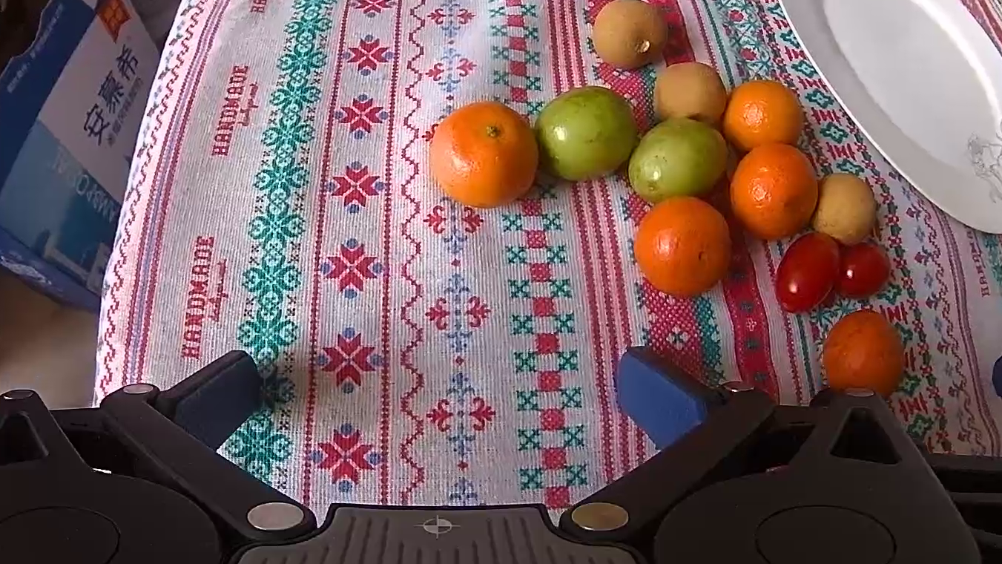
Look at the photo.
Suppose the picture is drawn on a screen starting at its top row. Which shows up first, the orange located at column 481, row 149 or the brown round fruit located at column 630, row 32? The brown round fruit
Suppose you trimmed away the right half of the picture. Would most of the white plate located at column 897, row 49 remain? No
